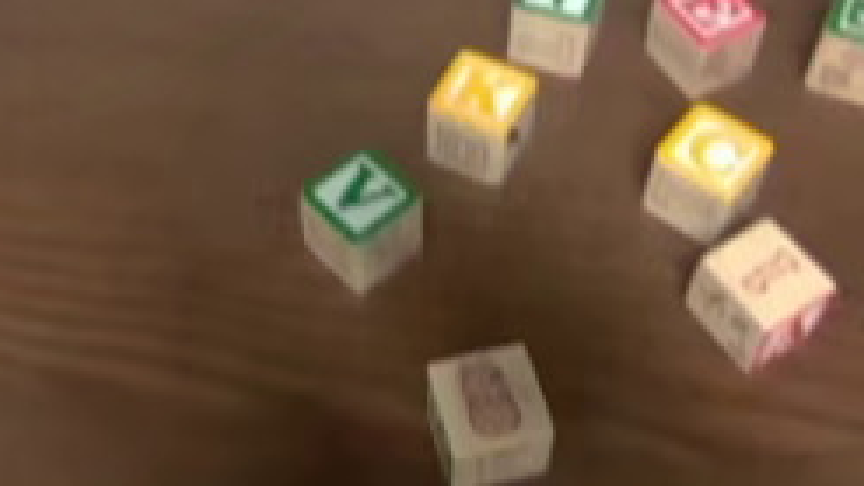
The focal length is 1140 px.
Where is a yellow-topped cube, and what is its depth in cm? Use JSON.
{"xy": [487, 89], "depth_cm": 40.1}
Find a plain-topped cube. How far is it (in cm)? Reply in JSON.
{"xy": [487, 400], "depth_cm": 32.9}
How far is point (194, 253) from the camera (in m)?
0.403
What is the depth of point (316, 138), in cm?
43.2
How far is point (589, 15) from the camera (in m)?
0.420
